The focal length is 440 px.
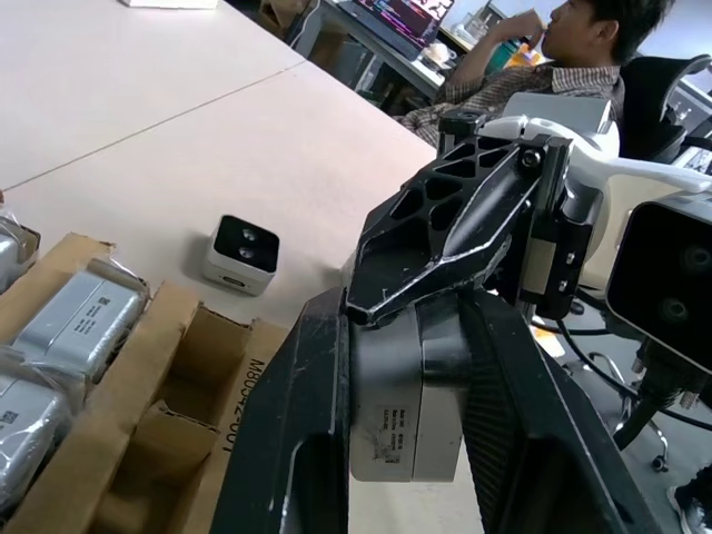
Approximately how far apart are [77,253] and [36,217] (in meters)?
0.073

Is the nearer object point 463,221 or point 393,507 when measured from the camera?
point 463,221

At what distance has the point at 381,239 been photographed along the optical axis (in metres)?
0.086

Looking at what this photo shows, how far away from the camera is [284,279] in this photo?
0.985 feet

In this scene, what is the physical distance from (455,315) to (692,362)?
0.081m

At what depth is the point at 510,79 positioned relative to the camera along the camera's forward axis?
41.15 inches

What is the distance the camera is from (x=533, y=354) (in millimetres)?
70

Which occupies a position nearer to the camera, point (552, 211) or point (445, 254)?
point (445, 254)

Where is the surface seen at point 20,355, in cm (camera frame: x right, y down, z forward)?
(-10.6, 2.7, 13.7)

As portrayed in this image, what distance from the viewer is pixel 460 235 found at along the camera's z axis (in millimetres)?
84

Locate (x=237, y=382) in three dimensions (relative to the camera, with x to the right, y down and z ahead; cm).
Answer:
(-4.9, 4.6, 17.9)

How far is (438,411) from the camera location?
80mm

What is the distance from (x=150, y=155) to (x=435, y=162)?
27.4 cm

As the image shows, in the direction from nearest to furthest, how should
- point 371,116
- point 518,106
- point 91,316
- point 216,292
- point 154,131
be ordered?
point 91,316 < point 518,106 < point 216,292 < point 154,131 < point 371,116

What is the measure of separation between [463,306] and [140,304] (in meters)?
0.141

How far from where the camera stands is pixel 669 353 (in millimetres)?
131

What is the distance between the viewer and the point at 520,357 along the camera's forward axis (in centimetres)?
6.9
